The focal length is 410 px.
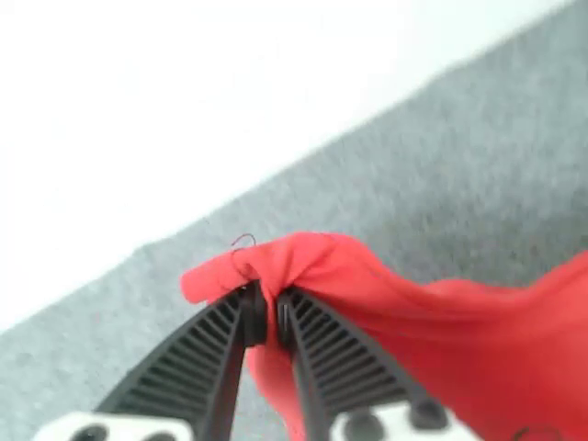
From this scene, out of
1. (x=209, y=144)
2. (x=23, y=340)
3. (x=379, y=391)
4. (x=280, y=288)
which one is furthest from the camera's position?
(x=23, y=340)

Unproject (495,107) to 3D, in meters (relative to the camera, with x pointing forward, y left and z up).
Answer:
(0.453, -0.222, 0.123)

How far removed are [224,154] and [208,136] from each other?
31mm

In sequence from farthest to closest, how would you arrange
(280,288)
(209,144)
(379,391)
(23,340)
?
(23,340) → (209,144) → (280,288) → (379,391)

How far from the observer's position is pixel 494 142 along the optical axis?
1.423 ft

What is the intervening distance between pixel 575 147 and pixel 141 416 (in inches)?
18.04

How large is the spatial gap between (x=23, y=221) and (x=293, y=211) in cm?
28.1

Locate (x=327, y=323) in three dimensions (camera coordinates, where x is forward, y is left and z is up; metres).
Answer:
(0.108, -0.009, -0.027)

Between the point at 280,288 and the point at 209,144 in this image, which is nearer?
the point at 280,288

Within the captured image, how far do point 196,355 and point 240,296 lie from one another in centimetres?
3.1

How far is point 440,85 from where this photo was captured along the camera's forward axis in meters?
0.48

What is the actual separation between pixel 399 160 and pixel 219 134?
7.84 inches

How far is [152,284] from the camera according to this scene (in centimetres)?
47.8

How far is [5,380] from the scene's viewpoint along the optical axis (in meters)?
0.48

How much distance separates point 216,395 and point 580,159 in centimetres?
43.5

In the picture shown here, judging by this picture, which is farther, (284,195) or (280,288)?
(284,195)

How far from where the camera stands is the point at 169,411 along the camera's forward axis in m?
0.08

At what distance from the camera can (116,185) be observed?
0.43 meters

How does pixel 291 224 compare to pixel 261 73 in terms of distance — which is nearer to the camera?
pixel 261 73

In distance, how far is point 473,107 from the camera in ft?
1.52

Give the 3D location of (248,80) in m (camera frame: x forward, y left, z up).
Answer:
(0.408, 0.043, 0.138)

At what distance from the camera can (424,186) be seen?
0.44m

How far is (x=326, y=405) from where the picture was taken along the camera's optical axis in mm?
83
